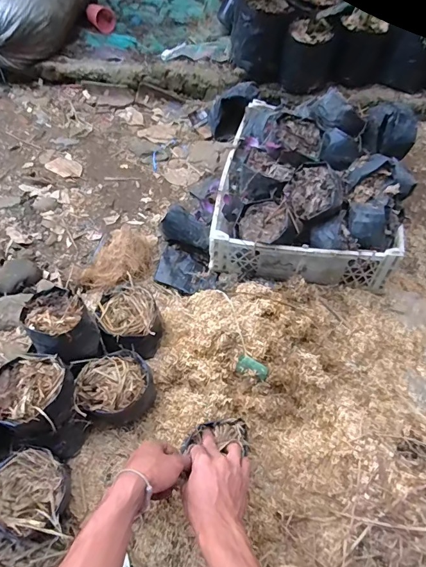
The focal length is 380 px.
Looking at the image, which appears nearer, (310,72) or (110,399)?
(110,399)

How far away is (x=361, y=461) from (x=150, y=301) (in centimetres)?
44.3

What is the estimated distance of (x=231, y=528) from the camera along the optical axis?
0.446 meters

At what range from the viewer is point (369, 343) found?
0.780m

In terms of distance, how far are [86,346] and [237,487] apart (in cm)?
33.3

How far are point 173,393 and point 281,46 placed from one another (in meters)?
1.100

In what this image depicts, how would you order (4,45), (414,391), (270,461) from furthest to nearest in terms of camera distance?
(4,45), (414,391), (270,461)

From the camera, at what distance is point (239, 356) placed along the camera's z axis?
0.664 metres

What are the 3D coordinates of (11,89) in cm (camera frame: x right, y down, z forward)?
(-67.5, -64.6, 131.5)

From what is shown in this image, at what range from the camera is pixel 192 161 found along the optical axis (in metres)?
1.151

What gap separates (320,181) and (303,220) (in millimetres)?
82

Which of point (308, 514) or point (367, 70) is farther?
point (367, 70)

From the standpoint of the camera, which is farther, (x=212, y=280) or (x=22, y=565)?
(x=212, y=280)

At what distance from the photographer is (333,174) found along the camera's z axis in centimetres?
78.2

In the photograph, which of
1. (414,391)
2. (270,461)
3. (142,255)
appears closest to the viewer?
(270,461)

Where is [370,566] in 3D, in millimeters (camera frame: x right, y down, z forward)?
(219, 395, 515)

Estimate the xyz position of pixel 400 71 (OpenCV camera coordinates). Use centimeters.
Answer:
(57.7, -65.3, 124.5)

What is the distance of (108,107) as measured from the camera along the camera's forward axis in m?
1.297

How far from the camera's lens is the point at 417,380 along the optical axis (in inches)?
30.10

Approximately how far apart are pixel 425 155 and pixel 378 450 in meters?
1.000

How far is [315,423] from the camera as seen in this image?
26.61 inches

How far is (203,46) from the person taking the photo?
136.4cm

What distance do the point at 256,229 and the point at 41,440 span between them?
56.0cm
